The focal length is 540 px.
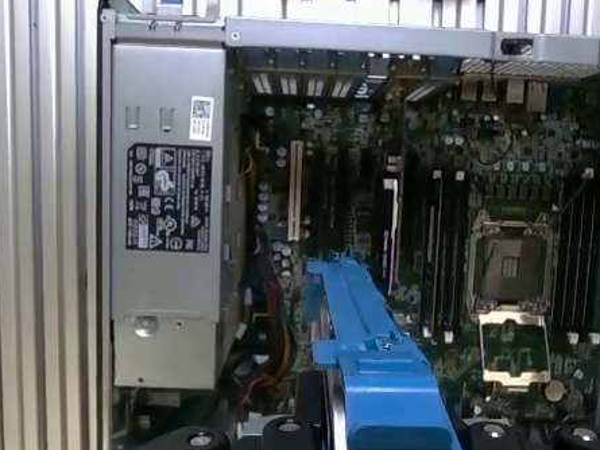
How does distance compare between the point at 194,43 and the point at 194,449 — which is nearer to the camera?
the point at 194,449

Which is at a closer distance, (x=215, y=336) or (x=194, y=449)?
(x=194, y=449)

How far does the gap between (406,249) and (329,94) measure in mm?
151

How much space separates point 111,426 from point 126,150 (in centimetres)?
17.4

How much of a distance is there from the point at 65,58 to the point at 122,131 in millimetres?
215

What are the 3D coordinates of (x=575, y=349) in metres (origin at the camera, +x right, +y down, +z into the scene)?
(0.256, 0.116, 0.485)

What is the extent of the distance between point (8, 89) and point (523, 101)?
1.482 ft

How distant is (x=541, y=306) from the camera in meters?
0.478

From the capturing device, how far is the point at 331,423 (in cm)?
12.2

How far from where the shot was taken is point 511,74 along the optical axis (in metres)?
0.409

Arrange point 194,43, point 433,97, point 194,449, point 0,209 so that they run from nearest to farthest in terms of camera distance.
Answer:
point 194,449
point 194,43
point 433,97
point 0,209

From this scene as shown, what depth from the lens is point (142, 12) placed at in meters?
0.340

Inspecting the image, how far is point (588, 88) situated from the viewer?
0.451m

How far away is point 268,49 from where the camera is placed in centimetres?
31.6

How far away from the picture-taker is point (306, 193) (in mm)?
468

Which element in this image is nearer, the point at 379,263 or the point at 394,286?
the point at 379,263

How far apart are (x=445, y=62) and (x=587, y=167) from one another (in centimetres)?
21.8

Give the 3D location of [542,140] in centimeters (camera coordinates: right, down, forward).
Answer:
(21.6, -7.5, 46.7)

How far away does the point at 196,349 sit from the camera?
0.333 meters

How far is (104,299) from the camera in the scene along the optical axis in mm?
326

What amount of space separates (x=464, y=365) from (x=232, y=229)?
0.259 m

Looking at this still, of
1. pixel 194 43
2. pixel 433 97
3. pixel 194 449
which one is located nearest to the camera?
pixel 194 449

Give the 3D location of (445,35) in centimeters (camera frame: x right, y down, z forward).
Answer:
(8.6, -11.1, 31.2)
